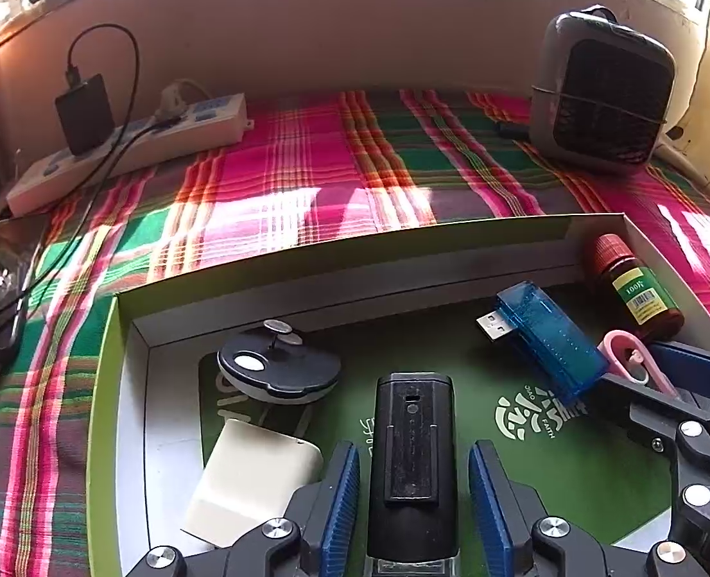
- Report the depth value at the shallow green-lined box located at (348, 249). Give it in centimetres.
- 15.5 centimetres
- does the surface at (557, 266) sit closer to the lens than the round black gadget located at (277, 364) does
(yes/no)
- no
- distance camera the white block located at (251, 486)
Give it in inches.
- 3.9 inches
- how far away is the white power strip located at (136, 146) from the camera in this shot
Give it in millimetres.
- 291 millimetres
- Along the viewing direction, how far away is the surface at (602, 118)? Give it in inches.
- 9.8 inches
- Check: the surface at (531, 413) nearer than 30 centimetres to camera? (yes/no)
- yes
